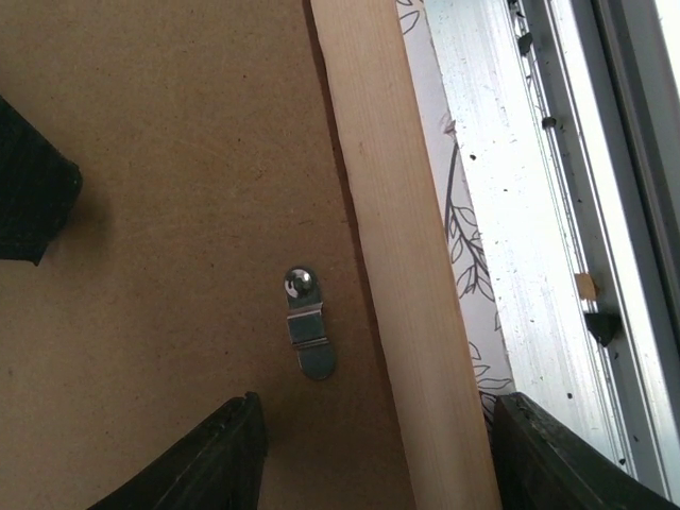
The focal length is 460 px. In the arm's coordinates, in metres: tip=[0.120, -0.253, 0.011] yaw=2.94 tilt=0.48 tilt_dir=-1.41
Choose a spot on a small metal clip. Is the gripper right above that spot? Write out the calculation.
Small metal clip: pixel (311, 345)
Spot straight below the gripper: (381, 411)
Gap right in the image ≈ -0.016 m
Gap up in the image ≈ 0.014 m
Image right, in the arm's axes = (cos(yaw), sin(yaw)) = (cos(2.94), sin(2.94)) = (-0.980, 0.200)
Image up, in the arm's axes = (-sin(yaw), cos(yaw)) = (-0.200, -0.980)
Move = gap right · image right + gap up · image up = -0.016 · (-0.980, 0.200) + 0.014 · (-0.200, -0.980) = (0.013, -0.017) m
New position = tip + move = (0.120, -0.253) + (0.013, -0.017) = (0.133, -0.270) m
Length of the move = √(0.013² + (-0.017)²) = 0.021 m
Lined up (within 0.02 m)? 0.021 ≥ 0.02, so no
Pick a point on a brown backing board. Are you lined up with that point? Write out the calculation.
Brown backing board: pixel (86, 351)
Spot straight below the gripper: (381, 411)
Gap right in the image ≈ -0.074 m
Gap up in the image ≈ 0.011 m
Image right, in the arm's axes = (cos(yaw), sin(yaw)) = (cos(2.94), sin(2.94)) = (-0.980, 0.200)
Image up, in the arm's axes = (-sin(yaw), cos(yaw)) = (-0.200, -0.980)
Move = gap right · image right + gap up · image up = -0.074 · (-0.980, 0.200) + 0.011 · (-0.200, -0.980) = (0.070, -0.026) m
New position = tip + move = (0.120, -0.253) + (0.070, -0.026) = (0.190, -0.279) m
Length of the move = √(0.070² + (-0.026)²) = 0.075 m
Lined up (within 0.02 m)? 0.075 ≥ 0.02, so no
